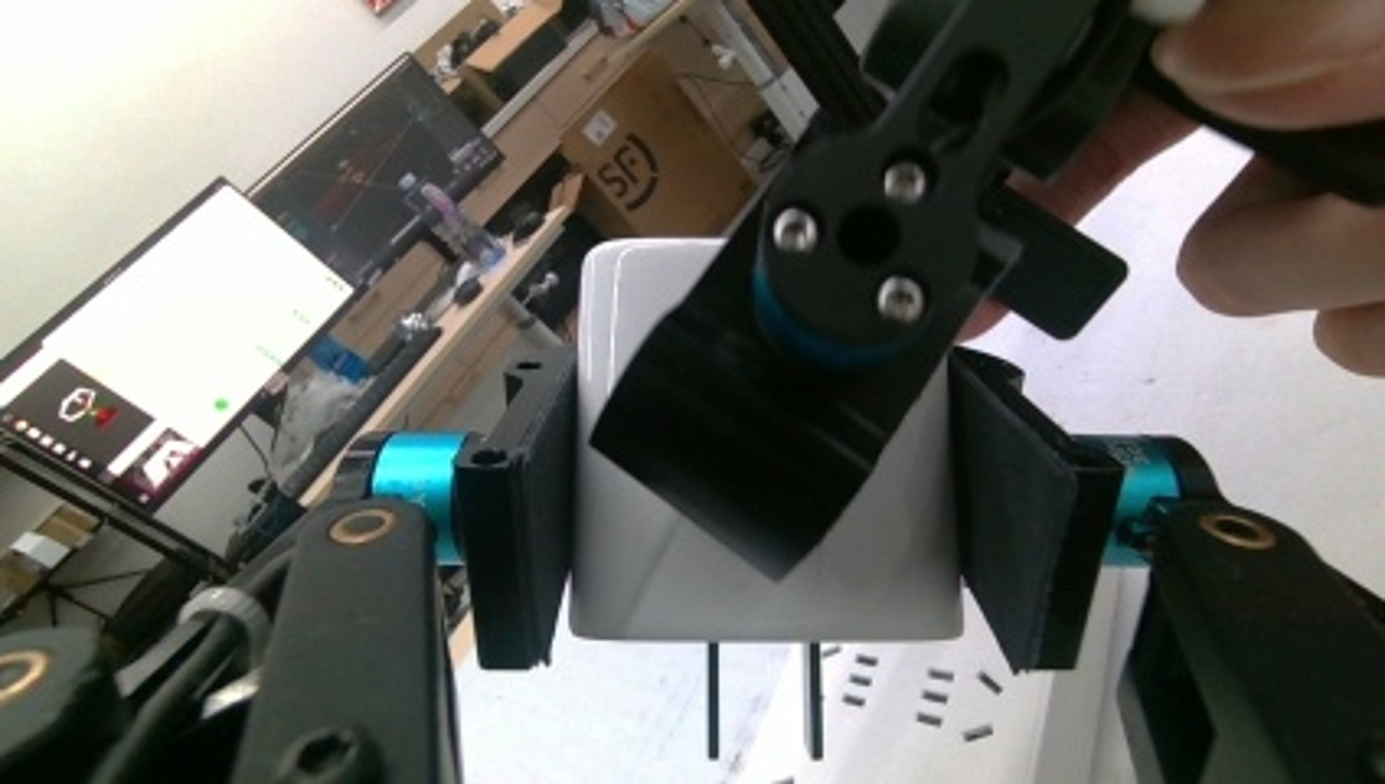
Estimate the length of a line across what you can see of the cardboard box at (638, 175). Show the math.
Real span ≈ 58.9 cm
Edge pixels: (584, 216), (708, 124)
Span in the image = √((708 − 584)² + (216 − 124)²) = 154 px
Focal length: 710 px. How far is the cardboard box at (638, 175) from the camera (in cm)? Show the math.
Depth = focal length × real span ÷ span in the image = 710 × 58.9 ÷ 154 = 271.6 cm
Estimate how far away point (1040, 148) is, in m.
0.073
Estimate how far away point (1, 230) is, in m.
2.108
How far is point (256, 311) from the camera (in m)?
1.511
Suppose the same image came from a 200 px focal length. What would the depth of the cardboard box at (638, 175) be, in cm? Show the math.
Depth = focal length × real span ÷ span in the image = 200 × 58.9 ÷ 154 = 76.5 cm
